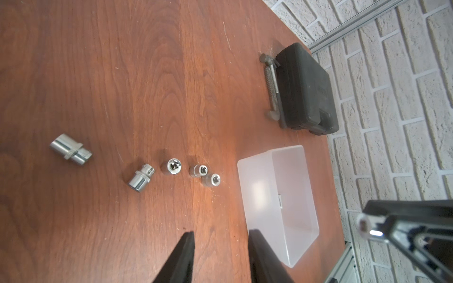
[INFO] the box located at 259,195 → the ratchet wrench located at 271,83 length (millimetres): 264
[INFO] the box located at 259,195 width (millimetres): 123
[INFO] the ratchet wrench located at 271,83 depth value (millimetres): 380
